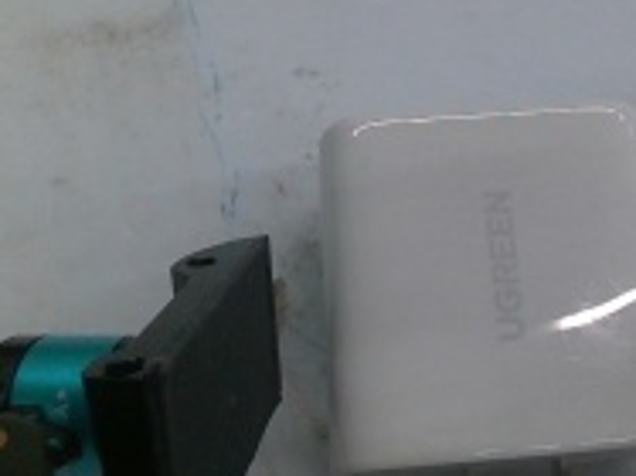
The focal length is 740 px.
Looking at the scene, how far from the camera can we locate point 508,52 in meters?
0.138

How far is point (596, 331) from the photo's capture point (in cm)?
8.8

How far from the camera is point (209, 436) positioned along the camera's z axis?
0.080 metres

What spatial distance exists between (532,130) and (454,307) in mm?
28

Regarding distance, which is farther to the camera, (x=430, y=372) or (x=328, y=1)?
(x=328, y=1)

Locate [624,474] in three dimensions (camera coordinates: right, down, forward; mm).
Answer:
(48, 37, 107)

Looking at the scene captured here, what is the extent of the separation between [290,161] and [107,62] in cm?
4.1

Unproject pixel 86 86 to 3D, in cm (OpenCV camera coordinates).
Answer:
(-4.1, -2.8, 14.7)

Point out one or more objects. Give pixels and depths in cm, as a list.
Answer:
- white wall charger (494, 297): 9.1 cm

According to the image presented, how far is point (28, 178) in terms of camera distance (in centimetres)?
14.1

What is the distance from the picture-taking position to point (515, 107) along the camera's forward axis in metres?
0.133

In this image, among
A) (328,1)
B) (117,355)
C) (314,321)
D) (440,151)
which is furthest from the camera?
(328,1)

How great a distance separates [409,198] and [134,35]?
76 mm

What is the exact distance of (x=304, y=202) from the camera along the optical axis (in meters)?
0.132

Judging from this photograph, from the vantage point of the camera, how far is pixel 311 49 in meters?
0.143

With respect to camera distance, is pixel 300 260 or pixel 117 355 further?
pixel 300 260

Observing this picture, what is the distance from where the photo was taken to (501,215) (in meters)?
0.095
